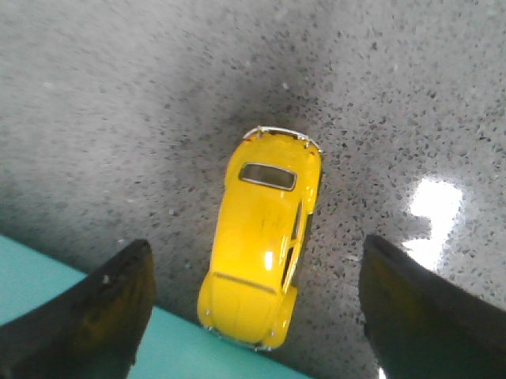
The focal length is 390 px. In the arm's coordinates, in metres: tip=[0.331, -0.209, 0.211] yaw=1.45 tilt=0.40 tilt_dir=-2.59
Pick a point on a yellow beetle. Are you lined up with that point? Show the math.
Yellow beetle: at (248, 291)
Where the gripper would land: (278, 250)
Error right in the picture ≈ -0.014 m
Error up in the picture ≈ -0.021 m
Picture right, in the arm's axes = (cos(yaw), sin(yaw)) = (cos(1.45), sin(1.45)) = (0.121, 0.993)
Picture up, in the arm's axes = (-sin(yaw), cos(yaw)) = (-0.993, 0.121)
Move = error right × picture right + error up × picture up = -0.014 × (0.121, 0.993) + (-0.021) × (-0.993, 0.121) = (0.019, -0.016) m
New position = tip + move = (0.331, -0.209) + (0.019, -0.016) = (0.350, -0.225) m
Length of the move = √(0.019² + (-0.016)²) = 0.025 m
Lined up (within 0.02 m)? 0.025 ≥ 0.02, so no
